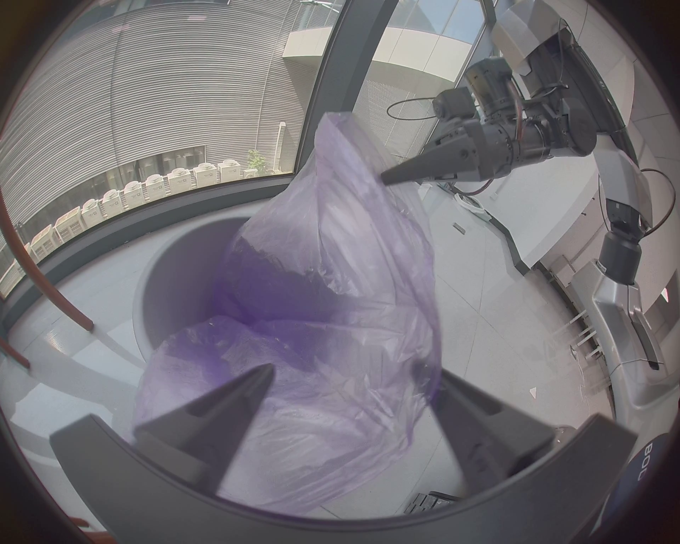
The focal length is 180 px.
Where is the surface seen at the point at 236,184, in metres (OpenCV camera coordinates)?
(-0.388, -0.330, 0.598)

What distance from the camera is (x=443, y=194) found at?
191.3 centimetres

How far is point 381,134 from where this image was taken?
3.344ft

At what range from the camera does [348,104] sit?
0.52 m

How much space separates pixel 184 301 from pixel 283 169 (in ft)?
2.45

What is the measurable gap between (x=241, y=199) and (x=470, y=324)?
957mm

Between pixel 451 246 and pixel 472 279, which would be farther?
pixel 451 246

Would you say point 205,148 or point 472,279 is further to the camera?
point 472,279

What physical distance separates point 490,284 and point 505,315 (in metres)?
0.20

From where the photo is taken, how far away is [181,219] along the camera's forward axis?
1.510 ft

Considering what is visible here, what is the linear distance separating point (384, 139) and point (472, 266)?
3.283ft

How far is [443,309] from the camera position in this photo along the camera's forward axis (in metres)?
0.58

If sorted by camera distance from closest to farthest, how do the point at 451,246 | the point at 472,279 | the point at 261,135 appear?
the point at 261,135
the point at 472,279
the point at 451,246

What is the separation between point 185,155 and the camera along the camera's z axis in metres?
0.41

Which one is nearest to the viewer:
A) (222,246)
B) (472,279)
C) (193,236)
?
(193,236)

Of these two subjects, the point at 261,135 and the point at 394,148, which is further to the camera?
the point at 394,148

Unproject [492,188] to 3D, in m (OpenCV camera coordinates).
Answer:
(2.093, -1.148, 1.935)

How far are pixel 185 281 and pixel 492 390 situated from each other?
0.80 meters

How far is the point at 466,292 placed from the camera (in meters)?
0.70

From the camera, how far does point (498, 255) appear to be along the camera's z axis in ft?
4.12

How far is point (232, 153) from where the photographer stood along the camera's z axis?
53.1 cm

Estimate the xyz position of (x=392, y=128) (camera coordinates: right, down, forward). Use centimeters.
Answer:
(36.4, -99.2, 104.2)

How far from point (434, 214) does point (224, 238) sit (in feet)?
4.56
